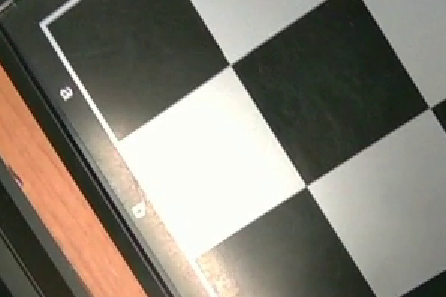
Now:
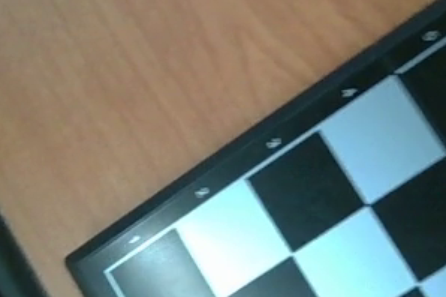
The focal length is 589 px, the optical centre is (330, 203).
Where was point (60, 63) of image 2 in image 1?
out of view
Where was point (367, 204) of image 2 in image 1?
out of view
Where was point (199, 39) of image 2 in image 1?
out of view
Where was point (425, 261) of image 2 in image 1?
out of view
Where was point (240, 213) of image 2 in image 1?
out of view
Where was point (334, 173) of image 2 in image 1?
out of view
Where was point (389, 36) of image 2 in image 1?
out of view
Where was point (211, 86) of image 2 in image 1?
out of view
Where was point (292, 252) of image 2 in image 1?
out of view
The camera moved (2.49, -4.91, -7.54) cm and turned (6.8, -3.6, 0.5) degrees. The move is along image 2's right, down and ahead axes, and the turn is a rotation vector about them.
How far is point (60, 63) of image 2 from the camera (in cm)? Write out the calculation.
Same point in image 1: out of view, so can't triangulate
Depth: about 23.8 cm
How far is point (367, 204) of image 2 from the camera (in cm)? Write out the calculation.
Same point in image 1: out of view, so can't triangulate
Depth: about 20.1 cm
